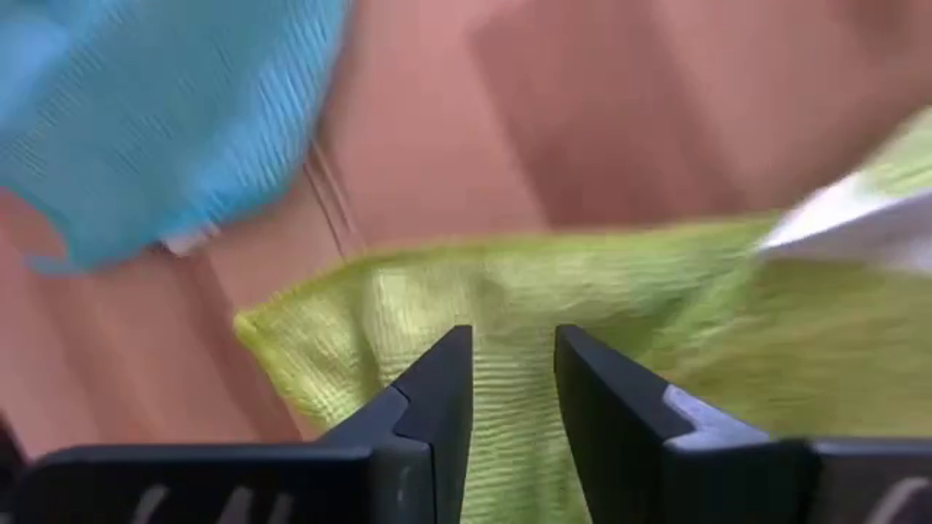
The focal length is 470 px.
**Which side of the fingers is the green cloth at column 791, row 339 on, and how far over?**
Right by 6.1 cm.

